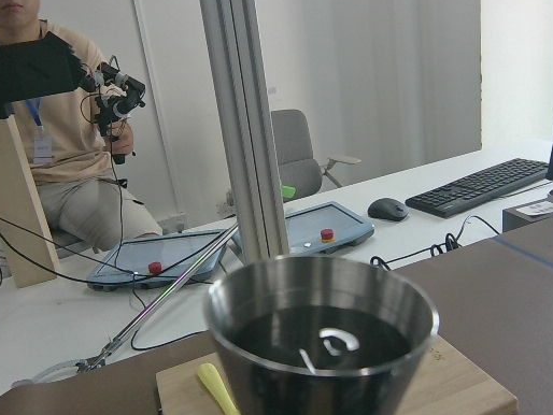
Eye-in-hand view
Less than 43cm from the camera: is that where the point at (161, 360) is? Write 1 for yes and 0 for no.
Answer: 0
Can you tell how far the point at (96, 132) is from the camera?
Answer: Approximately 165.0cm.
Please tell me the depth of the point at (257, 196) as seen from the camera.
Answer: 65.6cm, roughly.
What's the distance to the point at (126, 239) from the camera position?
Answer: It's roughly 137.8cm from the lens.
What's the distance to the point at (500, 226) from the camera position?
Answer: That's 112.1cm.
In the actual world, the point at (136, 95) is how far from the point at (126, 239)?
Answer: Estimated: 40.6cm.
